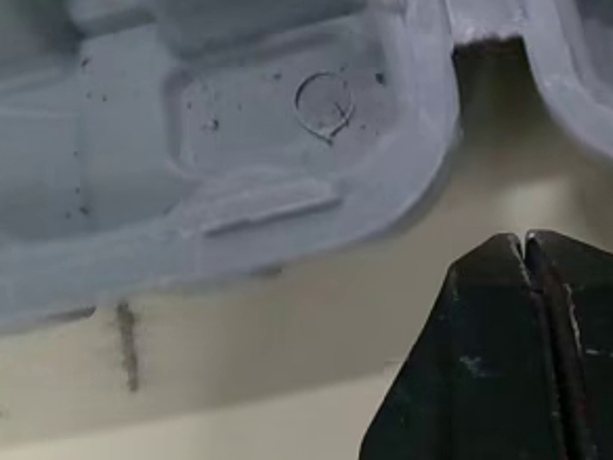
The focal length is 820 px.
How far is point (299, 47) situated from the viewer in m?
0.103

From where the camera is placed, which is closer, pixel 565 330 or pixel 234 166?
pixel 565 330

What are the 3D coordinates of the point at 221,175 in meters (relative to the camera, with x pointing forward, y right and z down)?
(0.102, -0.010, -0.007)

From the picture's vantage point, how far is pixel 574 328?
7.2cm

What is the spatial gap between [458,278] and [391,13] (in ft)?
0.101

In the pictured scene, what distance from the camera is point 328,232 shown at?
0.087 m

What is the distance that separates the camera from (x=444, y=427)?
0.210 feet

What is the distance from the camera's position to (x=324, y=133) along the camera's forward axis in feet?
0.333

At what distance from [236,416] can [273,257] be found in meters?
0.027

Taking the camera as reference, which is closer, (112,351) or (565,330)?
(565,330)

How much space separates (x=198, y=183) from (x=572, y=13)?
0.159 ft

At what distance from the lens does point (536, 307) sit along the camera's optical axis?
0.251 ft

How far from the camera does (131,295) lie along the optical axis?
0.309ft

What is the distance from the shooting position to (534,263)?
8.7 cm

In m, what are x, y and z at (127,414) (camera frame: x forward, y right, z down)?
(0.111, -0.022, 0.023)

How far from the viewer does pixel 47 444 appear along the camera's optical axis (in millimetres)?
114

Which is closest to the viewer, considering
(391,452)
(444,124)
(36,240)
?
(391,452)

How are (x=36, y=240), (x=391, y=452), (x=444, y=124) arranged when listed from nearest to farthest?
(x=391, y=452), (x=444, y=124), (x=36, y=240)

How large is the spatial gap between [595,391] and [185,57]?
0.222 feet

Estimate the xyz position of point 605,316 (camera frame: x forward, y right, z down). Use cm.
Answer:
(7.3, 2.7, 0.8)

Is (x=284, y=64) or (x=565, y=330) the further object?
(x=284, y=64)

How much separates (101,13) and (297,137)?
0.031 metres
